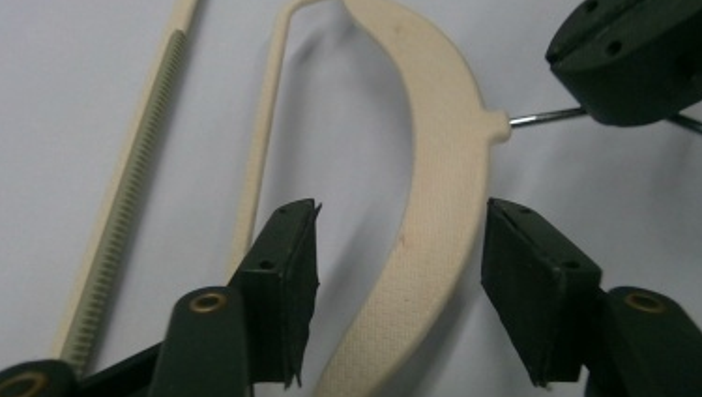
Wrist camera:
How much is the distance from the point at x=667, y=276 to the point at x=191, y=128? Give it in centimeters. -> 16.5 cm
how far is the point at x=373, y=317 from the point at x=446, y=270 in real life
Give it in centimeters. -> 2.3 cm
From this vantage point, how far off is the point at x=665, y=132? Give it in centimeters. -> 13.1 cm
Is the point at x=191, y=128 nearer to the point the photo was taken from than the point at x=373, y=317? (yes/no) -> no
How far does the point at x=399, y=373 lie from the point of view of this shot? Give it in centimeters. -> 10.9 cm
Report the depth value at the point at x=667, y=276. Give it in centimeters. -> 11.1 cm
